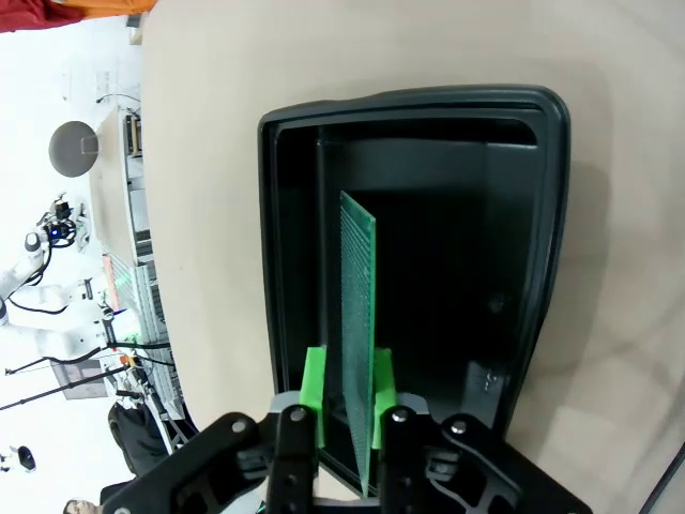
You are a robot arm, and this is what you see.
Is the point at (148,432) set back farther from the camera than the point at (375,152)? Yep
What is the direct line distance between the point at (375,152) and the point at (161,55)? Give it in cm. About 33.4 cm
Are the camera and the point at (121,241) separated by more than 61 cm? Yep
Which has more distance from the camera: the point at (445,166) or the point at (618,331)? The point at (445,166)
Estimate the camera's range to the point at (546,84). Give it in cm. About 10.5 cm
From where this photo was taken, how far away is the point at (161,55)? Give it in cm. About 34.3 cm
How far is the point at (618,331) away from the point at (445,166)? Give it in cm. About 8.8 cm
